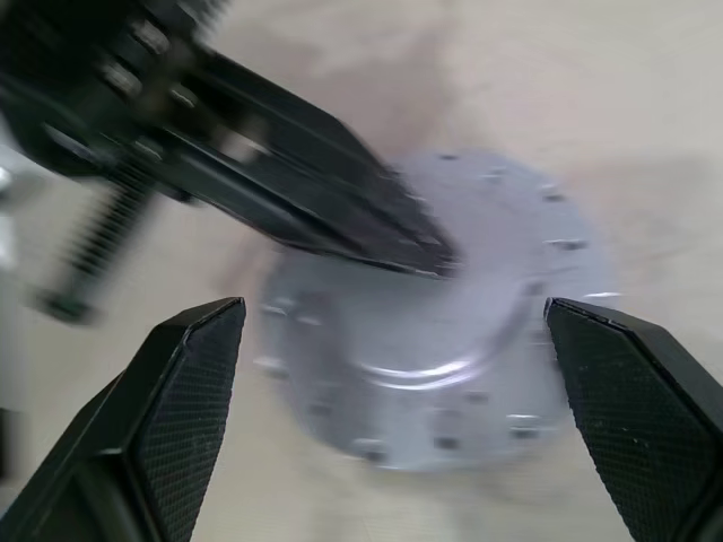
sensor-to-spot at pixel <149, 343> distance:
72 mm
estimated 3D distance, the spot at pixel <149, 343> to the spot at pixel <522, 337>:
83 mm
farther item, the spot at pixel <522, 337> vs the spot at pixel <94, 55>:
the spot at pixel <522, 337>
